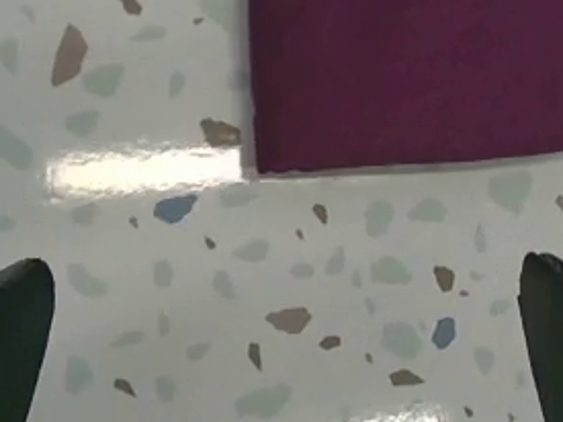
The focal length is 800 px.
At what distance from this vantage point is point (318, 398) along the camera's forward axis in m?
0.369

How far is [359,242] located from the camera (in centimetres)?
38.0

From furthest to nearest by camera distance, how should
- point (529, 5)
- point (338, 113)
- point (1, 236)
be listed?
1. point (529, 5)
2. point (338, 113)
3. point (1, 236)

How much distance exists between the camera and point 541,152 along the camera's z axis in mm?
387

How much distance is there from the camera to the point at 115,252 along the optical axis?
342 mm

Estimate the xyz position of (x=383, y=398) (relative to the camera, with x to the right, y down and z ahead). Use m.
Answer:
(0.048, 0.087, 0.380)

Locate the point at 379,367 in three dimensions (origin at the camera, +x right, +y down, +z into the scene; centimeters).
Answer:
(4.6, 7.3, 38.0)

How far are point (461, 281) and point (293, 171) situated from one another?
0.339ft

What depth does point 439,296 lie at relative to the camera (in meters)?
0.392

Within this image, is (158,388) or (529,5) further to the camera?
(529,5)

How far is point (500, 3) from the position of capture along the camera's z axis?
0.379 m

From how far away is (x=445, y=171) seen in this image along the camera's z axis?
0.398 meters

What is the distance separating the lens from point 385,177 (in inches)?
15.22

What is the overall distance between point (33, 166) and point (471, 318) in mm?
219

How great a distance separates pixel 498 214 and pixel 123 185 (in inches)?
7.45

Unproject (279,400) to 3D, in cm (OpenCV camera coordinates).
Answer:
(0.0, 8.3, 36.3)

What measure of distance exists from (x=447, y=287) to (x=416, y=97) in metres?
0.097

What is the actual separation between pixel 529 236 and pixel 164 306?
0.192 metres

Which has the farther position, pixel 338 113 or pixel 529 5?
pixel 529 5

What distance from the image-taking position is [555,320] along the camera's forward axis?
0.410 ft

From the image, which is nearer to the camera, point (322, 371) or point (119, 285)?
point (119, 285)

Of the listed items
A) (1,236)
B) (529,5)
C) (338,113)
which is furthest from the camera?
(529,5)

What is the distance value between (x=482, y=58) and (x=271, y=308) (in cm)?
15.4
